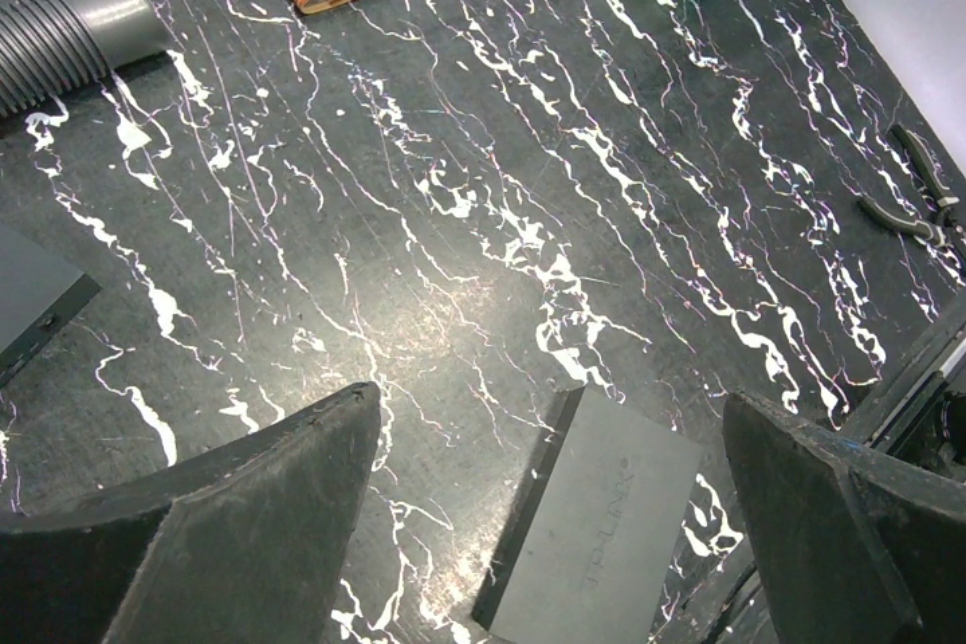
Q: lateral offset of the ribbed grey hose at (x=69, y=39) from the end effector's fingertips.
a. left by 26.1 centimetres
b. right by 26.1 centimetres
a
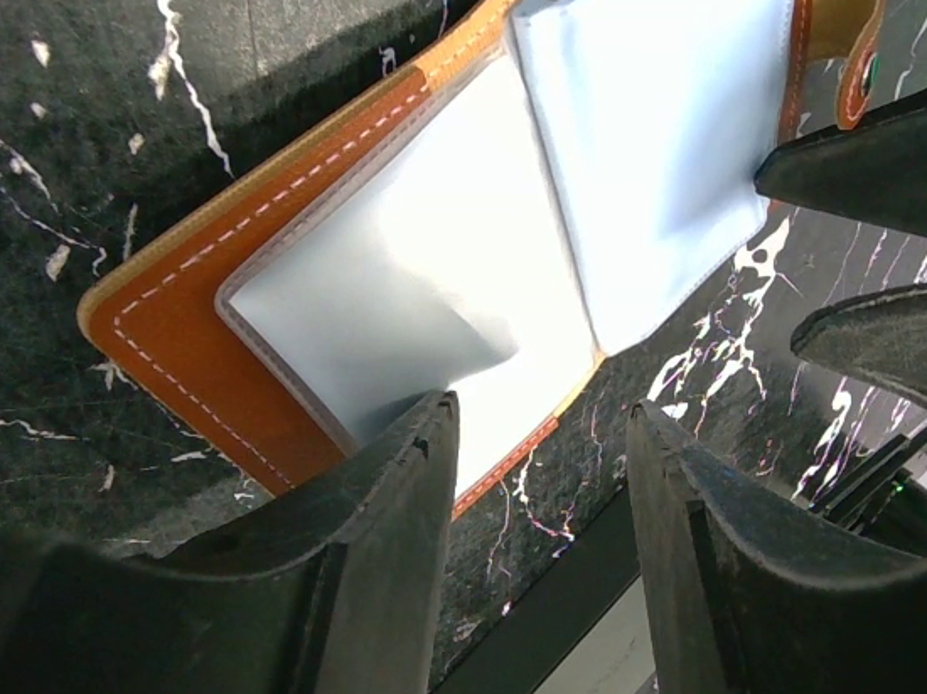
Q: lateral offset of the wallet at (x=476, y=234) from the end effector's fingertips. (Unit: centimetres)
left by 1.1 centimetres
